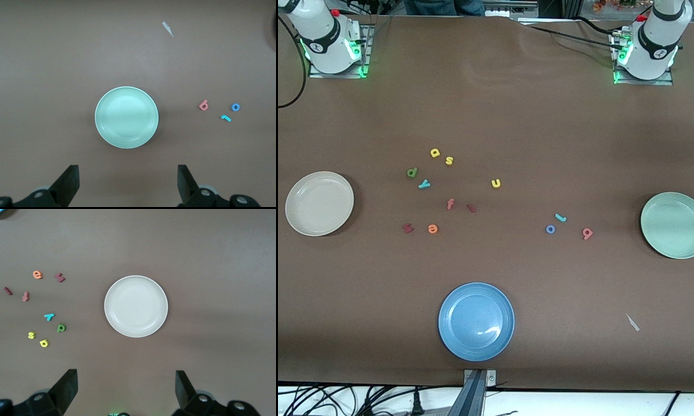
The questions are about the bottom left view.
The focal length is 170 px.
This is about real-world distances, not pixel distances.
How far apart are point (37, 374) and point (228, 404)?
724 mm

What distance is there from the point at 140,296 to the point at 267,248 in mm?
390

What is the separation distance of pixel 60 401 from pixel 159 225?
493mm

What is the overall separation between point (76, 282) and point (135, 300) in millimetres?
201

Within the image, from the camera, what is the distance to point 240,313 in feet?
1.724

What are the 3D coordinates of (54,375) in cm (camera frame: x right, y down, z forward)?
(-32.5, 24.0, 63.6)

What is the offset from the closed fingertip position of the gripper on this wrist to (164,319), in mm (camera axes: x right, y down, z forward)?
(91, -40, 362)

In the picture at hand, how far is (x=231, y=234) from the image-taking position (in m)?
0.472

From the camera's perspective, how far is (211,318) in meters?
0.535

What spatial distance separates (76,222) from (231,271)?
48.7 centimetres

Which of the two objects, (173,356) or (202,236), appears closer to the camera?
(202,236)

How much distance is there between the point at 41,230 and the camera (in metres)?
0.504

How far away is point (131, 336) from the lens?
1.798 feet

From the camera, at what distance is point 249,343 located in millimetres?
546

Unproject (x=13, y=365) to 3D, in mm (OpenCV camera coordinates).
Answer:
(-483, 199, 636)

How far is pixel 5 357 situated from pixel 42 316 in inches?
9.38

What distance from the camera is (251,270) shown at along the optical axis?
49.2 cm

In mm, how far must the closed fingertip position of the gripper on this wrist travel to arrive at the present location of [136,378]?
482

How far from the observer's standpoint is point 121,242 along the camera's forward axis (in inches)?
19.59

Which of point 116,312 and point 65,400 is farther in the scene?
point 116,312

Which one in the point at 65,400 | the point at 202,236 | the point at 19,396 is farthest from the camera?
the point at 19,396

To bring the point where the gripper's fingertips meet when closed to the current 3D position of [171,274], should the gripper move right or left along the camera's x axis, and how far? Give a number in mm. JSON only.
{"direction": "right", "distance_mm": 108}

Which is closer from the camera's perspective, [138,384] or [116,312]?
[116,312]

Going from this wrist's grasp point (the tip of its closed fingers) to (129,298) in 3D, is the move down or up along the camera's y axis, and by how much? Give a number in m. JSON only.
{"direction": "up", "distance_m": 0.108}

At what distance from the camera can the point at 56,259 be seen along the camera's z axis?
0.523m

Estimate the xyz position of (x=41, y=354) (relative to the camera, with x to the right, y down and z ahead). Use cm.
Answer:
(-36.5, 15.4, 61.6)

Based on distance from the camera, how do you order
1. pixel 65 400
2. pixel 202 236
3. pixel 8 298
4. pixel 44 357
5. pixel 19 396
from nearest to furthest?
1. pixel 65 400
2. pixel 202 236
3. pixel 8 298
4. pixel 44 357
5. pixel 19 396
